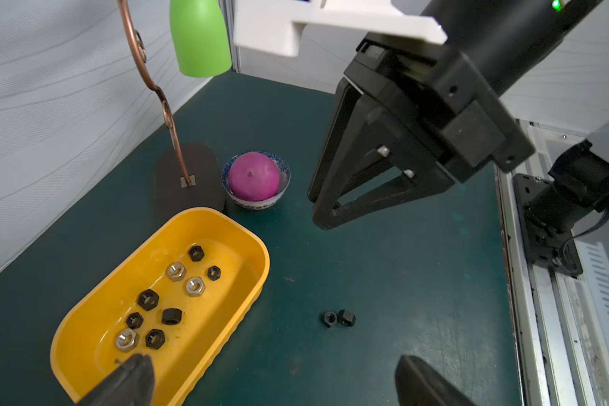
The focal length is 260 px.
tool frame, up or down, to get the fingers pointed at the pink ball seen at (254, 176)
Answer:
down
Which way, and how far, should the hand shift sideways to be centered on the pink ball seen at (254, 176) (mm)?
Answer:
left: 32 mm
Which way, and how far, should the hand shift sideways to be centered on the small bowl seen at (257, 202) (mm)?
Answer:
left: 27 mm
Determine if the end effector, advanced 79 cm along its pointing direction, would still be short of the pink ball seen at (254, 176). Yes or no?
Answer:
no
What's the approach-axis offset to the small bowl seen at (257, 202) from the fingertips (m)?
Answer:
0.31 m
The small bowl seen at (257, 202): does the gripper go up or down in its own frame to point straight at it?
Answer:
down
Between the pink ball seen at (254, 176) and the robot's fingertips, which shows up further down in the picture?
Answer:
the robot's fingertips
